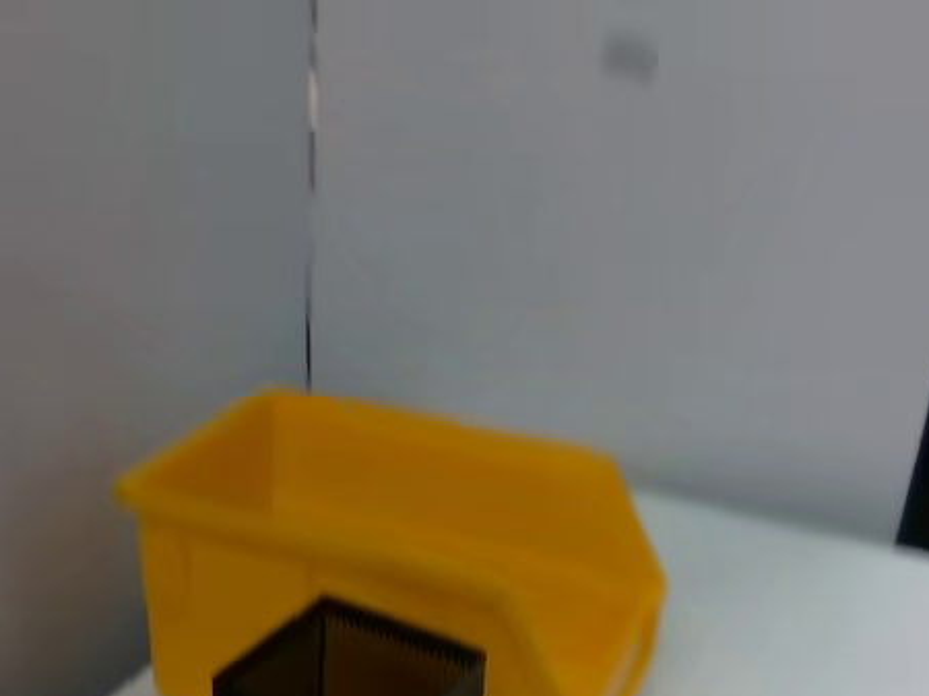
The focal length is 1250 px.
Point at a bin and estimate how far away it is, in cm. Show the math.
Pixel: (500, 542)
Opposite edges: (141, 545), (651, 651)
Apparent size = √((651 - 141)² + (651 - 545)²) = 521 px
Actual size ≈ 23.8 cm
Distance = focal length × actual size / apparent size = 1250 × 23.8 / 521 = 57.1 cm
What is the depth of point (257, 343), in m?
0.79
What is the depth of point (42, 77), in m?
0.55
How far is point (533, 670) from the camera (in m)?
0.48
